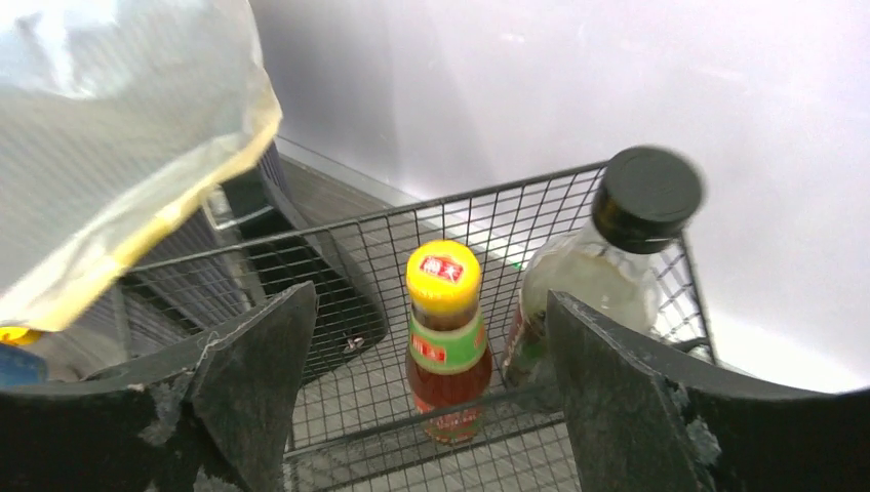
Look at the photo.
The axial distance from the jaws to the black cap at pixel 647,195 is 0.020 m.
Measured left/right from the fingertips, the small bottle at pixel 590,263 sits 0.067 m to the right.
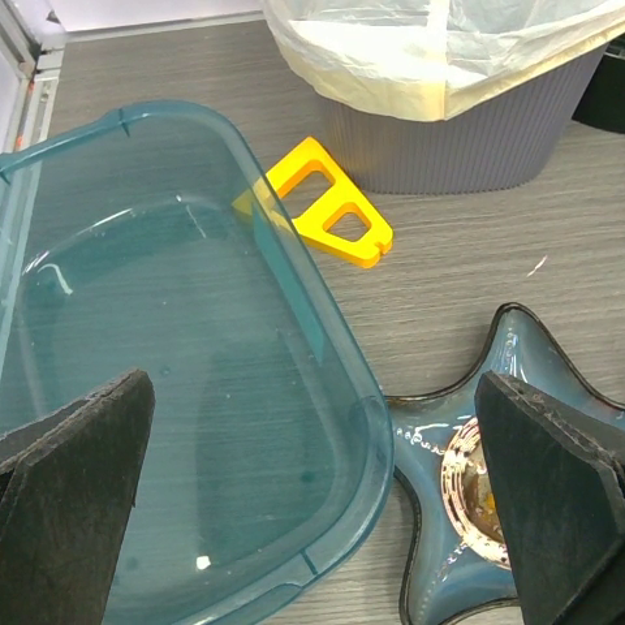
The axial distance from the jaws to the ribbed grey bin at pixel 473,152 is 0.287 m.
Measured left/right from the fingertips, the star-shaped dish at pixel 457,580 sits 0.077 m to the right.
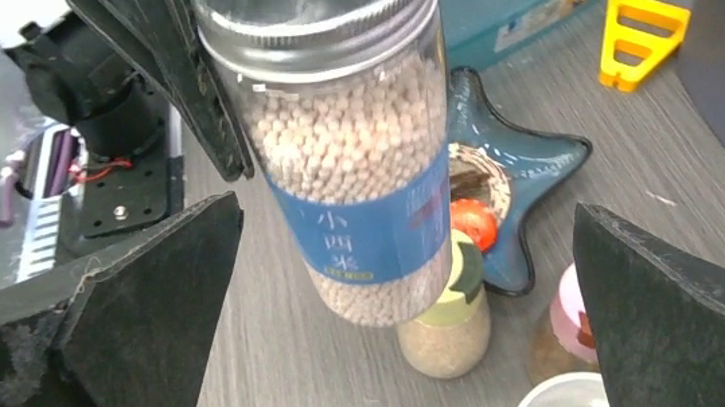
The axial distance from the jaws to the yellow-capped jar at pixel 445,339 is 0.049 m.
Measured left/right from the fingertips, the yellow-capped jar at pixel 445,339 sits 0.021 m to the right.
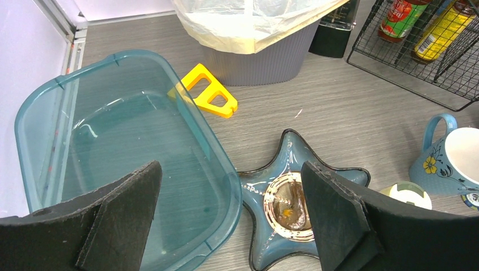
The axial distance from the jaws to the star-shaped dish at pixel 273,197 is 0.090 m.
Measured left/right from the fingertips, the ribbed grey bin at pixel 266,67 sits 0.054 m to the right.
